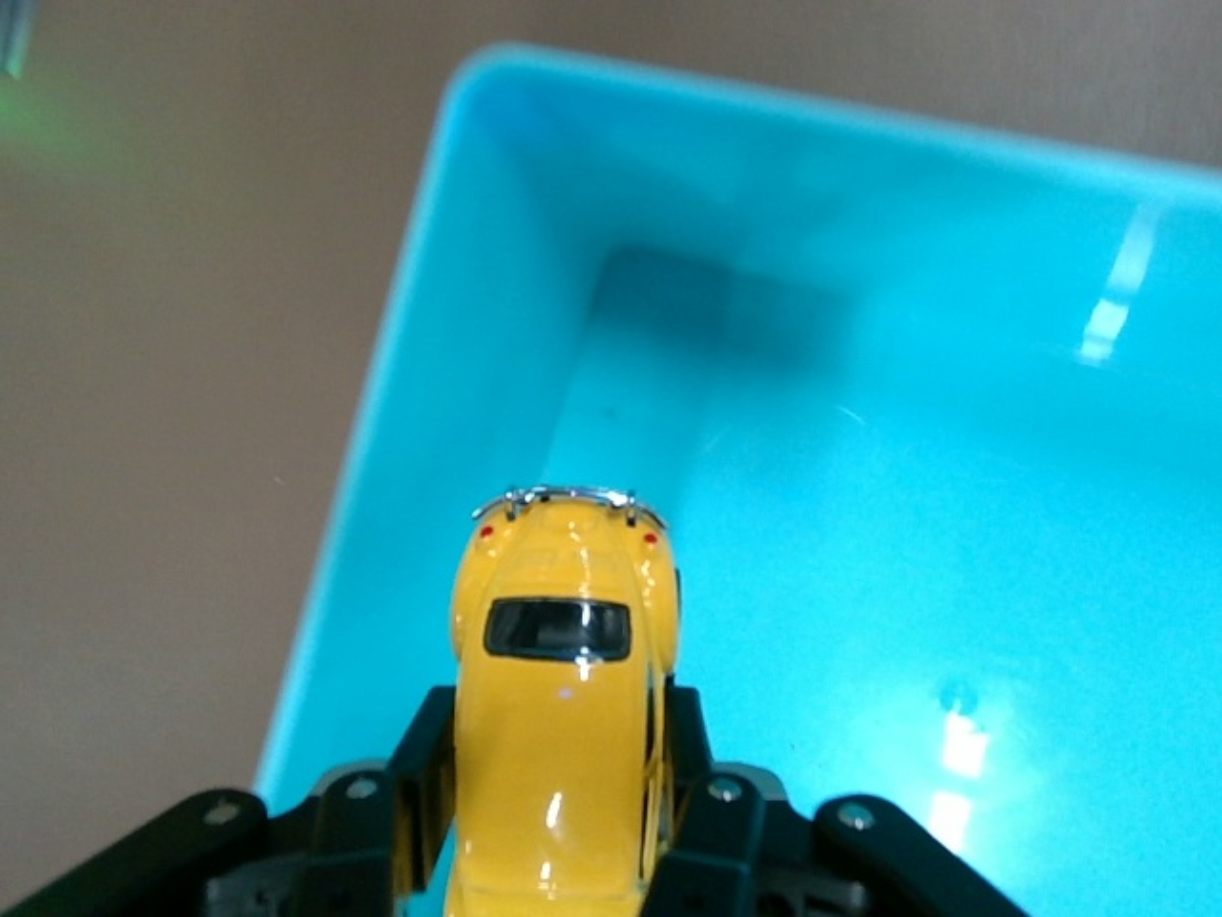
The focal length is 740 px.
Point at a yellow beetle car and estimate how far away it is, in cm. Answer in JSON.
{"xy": [566, 591], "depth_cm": 14.2}
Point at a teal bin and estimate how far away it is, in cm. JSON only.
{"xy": [898, 358], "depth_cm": 22.8}
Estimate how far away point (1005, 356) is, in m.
0.220
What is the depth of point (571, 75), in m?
0.170
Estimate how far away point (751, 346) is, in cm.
24.1
